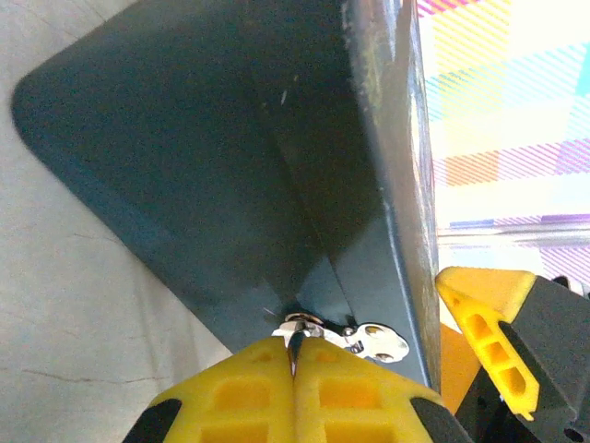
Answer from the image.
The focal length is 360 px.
dist the key at pixel column 296, row 334 to the padlock at pixel column 378, row 344, in centimetres? Format: JSON Answer: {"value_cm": 2.7}
dist the point at column 357, row 383 to the point at column 177, row 205, in centimetres? Format: JSON Answer: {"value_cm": 5.2}
dist the point at column 145, row 291 to the point at column 506, row 301, in centimetres? Format: JSON Answer: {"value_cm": 13.7}
dist the point at column 480, row 263 to the point at column 314, row 221, in centimetres? Format: JSON Answer: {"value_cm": 84.1}
If you measured from the camera, would the point at column 357, row 383 or the key at pixel column 296, row 334 be closer? Format: JSON Answer: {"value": "point at column 357, row 383"}
Tell me if the point at column 314, row 221 is nearer to the camera than 20 cm. Format: JSON Answer: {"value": true}
Depth to the padlock at pixel column 378, row 344, please. (in centimetres) Format: JSON Answer: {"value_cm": 10.3}
